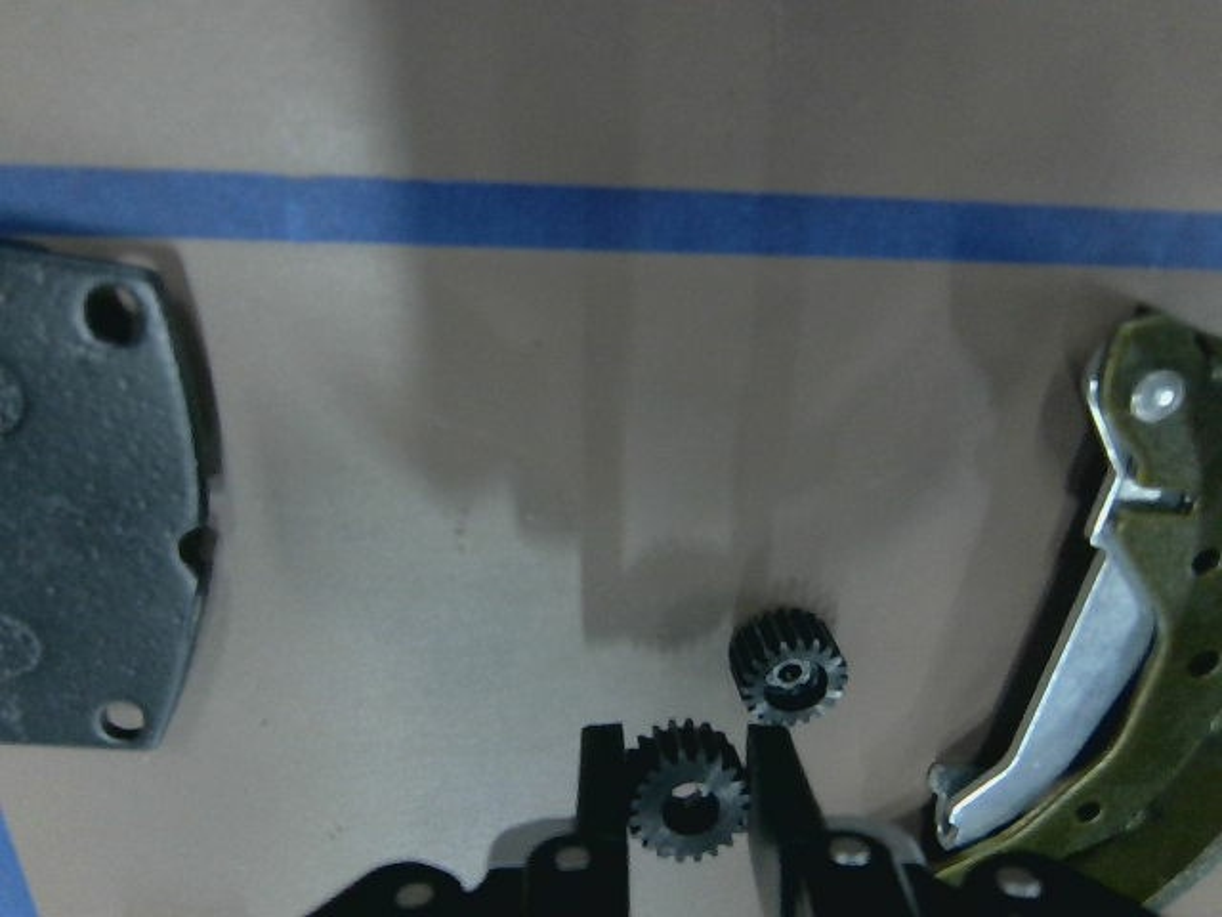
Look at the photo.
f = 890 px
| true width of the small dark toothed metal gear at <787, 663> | 20 mm |
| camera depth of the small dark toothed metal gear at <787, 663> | 176 mm |
